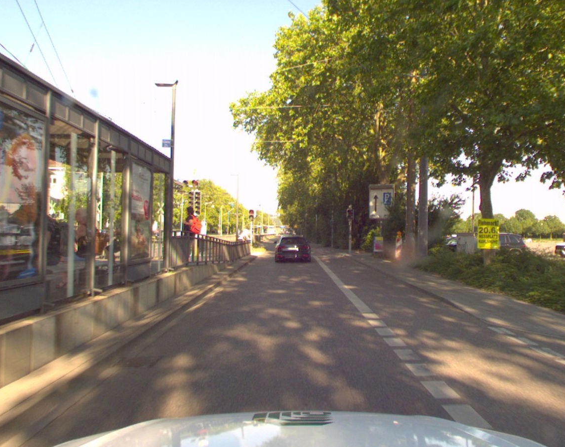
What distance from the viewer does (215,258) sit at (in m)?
17.8

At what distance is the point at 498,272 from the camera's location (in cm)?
1378

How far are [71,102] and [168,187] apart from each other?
445 centimetres

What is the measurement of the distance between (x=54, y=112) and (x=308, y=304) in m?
6.87

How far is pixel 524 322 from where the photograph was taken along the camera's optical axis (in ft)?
27.5

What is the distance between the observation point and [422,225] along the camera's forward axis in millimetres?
22269

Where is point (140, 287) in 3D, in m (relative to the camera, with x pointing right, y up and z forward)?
(-2.56, -1.14, 8.72)

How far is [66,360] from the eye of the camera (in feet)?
18.7

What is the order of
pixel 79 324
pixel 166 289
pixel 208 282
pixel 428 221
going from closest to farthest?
pixel 79 324
pixel 166 289
pixel 208 282
pixel 428 221

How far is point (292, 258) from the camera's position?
78.2 ft

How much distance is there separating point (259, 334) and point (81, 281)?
3012 mm

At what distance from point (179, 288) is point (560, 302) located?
27.2 feet

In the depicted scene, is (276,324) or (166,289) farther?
(166,289)

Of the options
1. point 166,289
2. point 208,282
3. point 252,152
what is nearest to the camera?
point 166,289

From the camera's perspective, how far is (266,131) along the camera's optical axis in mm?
30713

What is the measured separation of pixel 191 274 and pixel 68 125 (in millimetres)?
7207

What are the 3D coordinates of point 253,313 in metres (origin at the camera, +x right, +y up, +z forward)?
(-0.57, -1.77, 9.52)

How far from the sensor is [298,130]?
87.7 ft

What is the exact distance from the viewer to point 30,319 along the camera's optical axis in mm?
5358

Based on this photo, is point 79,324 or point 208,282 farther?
point 208,282

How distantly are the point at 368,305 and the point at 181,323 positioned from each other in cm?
410

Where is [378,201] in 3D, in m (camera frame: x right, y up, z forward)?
(5.69, 1.25, 28.37)
